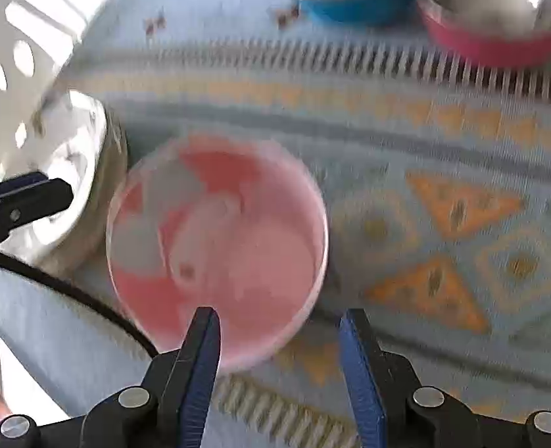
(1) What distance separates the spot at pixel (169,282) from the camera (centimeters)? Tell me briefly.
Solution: Estimated at 26.9 cm.
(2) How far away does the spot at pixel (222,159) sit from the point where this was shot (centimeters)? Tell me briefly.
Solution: Maybe 25.8 cm.
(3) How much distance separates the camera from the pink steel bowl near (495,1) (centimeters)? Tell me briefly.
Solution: Depth: 24.3 cm.
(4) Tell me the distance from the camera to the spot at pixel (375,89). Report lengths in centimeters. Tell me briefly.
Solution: 29.8 cm.
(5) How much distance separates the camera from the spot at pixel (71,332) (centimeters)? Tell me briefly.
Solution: I'd estimate 34.3 cm.
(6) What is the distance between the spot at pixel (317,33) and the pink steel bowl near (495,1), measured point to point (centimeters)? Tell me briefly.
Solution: Around 16.4 cm, point to point.
